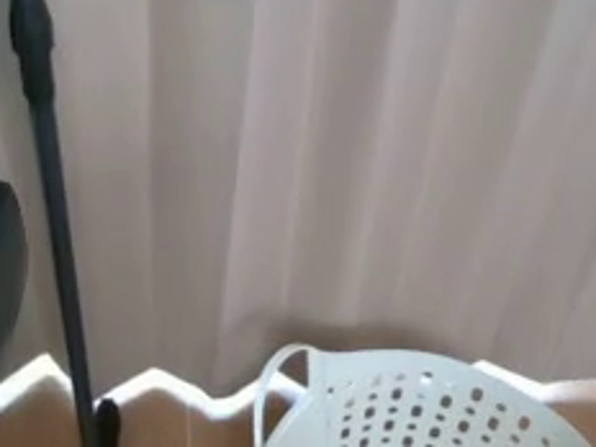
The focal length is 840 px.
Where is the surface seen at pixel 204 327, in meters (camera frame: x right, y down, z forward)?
(-0.145, 0.161, 1.274)

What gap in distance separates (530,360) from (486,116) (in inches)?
23.17

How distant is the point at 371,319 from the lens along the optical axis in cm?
130.8

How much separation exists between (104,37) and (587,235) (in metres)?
0.76

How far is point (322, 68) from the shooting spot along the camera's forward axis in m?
0.99

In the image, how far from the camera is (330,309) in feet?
4.18

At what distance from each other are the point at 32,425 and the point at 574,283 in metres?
0.90

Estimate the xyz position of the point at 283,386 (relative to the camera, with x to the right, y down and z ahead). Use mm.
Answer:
(-24, 277, 1394)

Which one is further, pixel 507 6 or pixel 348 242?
pixel 348 242

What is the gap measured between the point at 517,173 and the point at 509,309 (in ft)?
1.03

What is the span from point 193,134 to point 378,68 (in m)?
0.24

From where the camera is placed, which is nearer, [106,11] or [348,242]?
[106,11]

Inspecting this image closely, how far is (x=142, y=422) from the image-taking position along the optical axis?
135.4cm

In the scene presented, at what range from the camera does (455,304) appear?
4.365 feet

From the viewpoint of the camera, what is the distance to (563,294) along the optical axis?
1347 millimetres

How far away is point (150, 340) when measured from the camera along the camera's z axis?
1.36m

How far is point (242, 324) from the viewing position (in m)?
1.28

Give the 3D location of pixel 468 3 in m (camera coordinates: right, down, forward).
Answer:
(0.187, -0.240, 0.925)

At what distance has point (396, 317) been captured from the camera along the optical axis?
1.32 meters

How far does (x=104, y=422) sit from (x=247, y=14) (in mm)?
730
